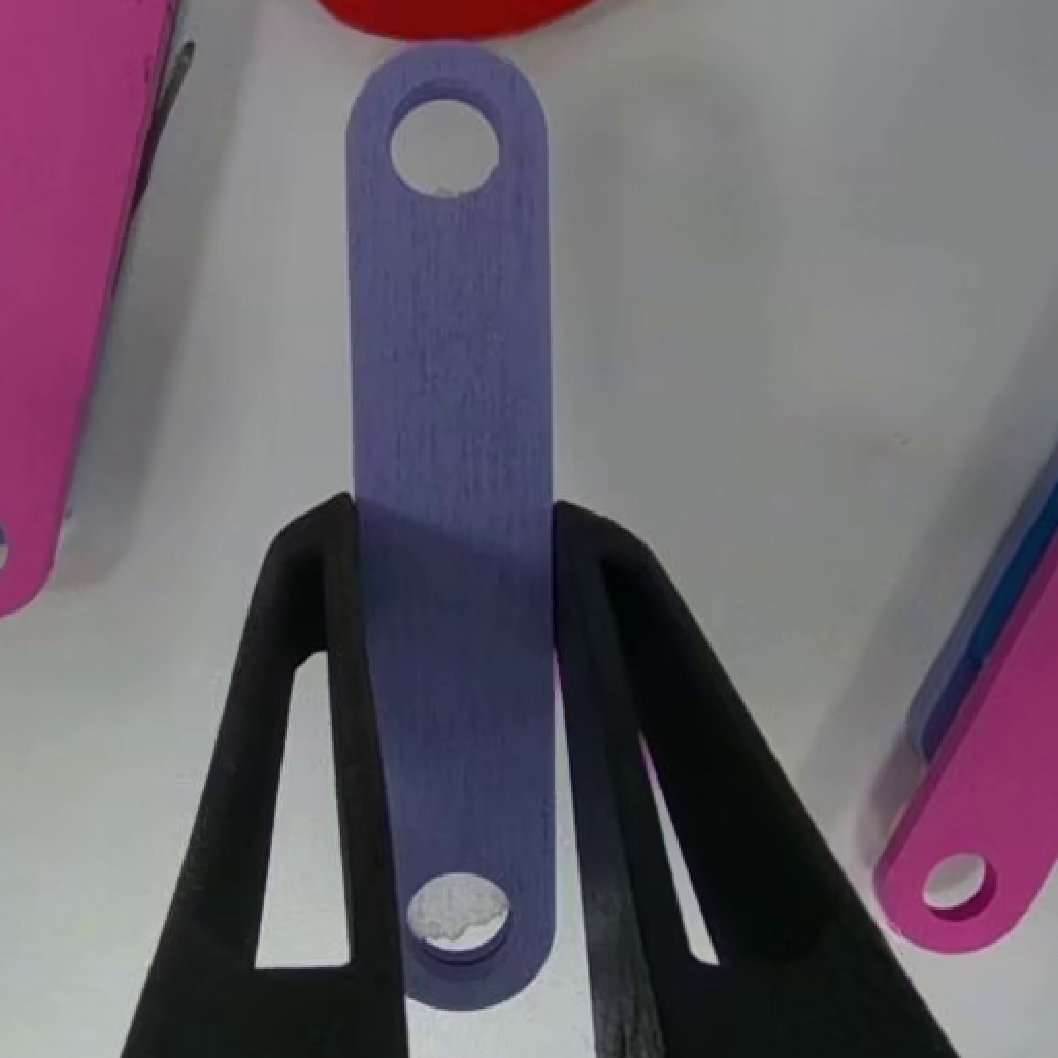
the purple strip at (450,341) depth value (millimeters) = 120
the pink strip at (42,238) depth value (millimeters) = 146
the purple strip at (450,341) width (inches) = 0.7
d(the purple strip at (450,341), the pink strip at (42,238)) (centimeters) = 5.3
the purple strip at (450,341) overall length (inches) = 3.6
